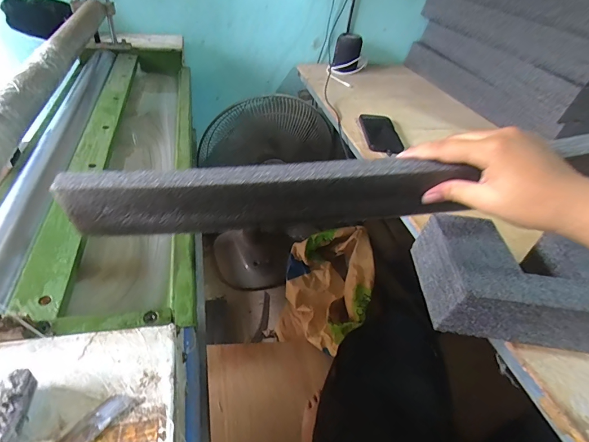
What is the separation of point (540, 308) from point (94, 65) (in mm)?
1048

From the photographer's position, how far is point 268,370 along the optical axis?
3.349ft

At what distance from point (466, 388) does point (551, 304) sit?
0.972 feet

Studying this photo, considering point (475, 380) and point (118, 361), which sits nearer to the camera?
point (118, 361)

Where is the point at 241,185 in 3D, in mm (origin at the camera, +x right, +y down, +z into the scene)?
(-54, -35, 335)

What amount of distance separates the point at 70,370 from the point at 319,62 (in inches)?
49.02

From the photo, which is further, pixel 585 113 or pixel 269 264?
pixel 269 264

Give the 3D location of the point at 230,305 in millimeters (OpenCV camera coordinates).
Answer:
(-263, 339, 1342)

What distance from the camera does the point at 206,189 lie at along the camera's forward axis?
331 millimetres

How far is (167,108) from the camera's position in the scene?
0.779m

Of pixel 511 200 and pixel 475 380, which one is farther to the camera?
pixel 475 380

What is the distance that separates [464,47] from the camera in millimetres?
1112

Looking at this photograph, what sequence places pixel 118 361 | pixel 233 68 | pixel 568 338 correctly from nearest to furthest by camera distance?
pixel 118 361 → pixel 568 338 → pixel 233 68

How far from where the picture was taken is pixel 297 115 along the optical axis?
0.998 metres

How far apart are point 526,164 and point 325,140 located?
2.600 ft

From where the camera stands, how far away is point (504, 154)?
323mm

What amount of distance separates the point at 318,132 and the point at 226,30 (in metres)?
0.461

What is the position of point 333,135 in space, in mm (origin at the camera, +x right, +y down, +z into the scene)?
(118, -268, 1084)

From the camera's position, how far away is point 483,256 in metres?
0.467

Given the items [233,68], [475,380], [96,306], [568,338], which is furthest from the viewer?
[233,68]

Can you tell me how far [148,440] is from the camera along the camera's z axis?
258 millimetres

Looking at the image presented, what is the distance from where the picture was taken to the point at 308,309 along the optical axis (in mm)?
1130

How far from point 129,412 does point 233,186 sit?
0.709 feet
